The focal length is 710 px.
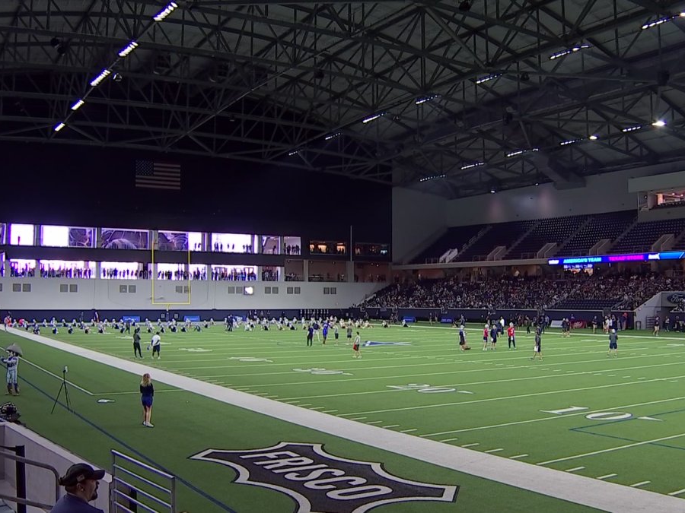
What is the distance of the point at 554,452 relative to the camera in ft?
42.4

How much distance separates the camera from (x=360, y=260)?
78808mm

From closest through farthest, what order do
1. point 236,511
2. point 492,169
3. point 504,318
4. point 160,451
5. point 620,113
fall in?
1. point 236,511
2. point 160,451
3. point 620,113
4. point 504,318
5. point 492,169

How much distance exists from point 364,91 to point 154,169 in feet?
79.3

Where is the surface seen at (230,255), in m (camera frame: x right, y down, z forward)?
(-11.15, -0.08, 70.71)

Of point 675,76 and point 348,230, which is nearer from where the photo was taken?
point 675,76

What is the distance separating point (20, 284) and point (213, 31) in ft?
120

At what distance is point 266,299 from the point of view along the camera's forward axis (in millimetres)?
73142

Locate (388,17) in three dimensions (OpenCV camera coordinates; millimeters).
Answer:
(2469, -12857, 38151)

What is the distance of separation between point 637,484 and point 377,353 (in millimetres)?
23291

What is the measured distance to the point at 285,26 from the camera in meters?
31.4

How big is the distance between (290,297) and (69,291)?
21.9 meters

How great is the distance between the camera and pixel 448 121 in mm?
57544

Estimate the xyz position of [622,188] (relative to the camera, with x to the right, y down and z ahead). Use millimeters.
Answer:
(25847, -6260, 65695)

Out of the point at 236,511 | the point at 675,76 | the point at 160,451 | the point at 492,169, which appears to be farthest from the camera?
the point at 492,169

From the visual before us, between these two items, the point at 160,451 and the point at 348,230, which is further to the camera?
the point at 348,230

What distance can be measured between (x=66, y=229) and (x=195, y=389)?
1860 inches

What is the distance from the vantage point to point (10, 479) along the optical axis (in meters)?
11.0

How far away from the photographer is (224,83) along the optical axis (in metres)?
42.2

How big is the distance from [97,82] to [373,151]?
3541cm

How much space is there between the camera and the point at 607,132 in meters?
57.1

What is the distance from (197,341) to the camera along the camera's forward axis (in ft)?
139
